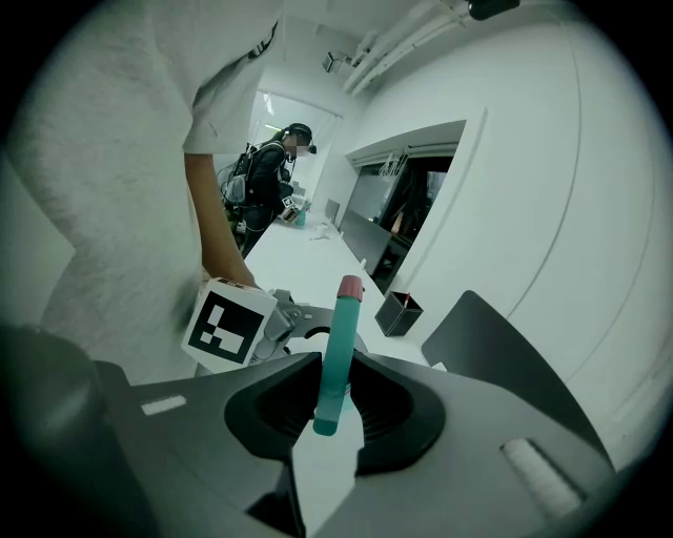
Give the depth of the spot at [363, 189] relative to the camera. Answer in m. Roughly is fine. Answer in JSON. Answer: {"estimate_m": 2.0}
Depth to the spot at [404, 286], please. Answer in m. Roughly is fine. Answer in JSON. Answer: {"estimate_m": 0.8}
distance from camera to the spot at [385, 223] (m)? Roughly is fine. Answer in JSON. Answer: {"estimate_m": 1.4}
